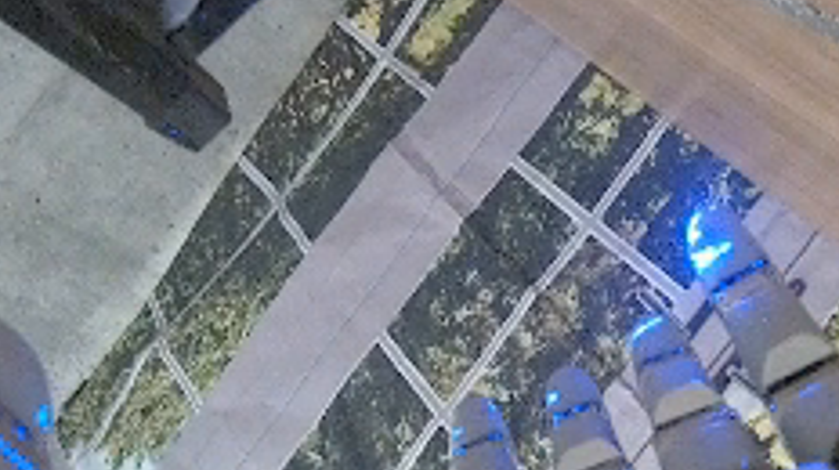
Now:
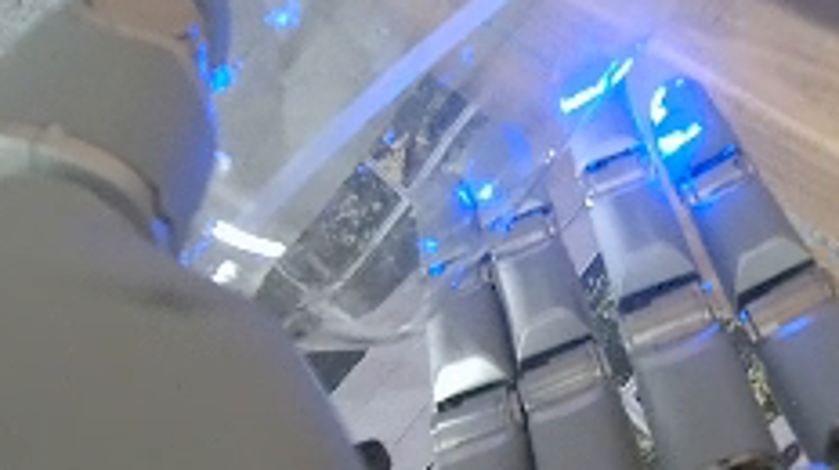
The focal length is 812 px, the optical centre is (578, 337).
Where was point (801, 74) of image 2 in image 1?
out of view
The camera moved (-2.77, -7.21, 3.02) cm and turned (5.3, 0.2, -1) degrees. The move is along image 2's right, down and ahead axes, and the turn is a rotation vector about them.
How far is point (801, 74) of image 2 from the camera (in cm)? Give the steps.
In image 1: out of view, so can't triangulate
Depth ≈ 23.4 cm
